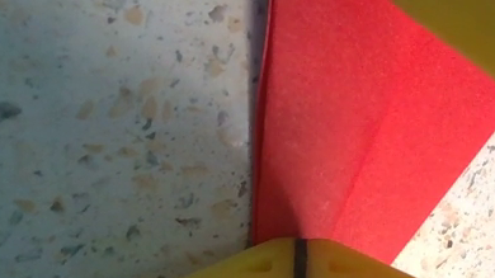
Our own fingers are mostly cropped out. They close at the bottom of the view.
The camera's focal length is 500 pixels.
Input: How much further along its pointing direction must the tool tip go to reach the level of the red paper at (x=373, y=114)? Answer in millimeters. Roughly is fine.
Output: 18
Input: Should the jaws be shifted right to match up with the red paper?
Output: Yep
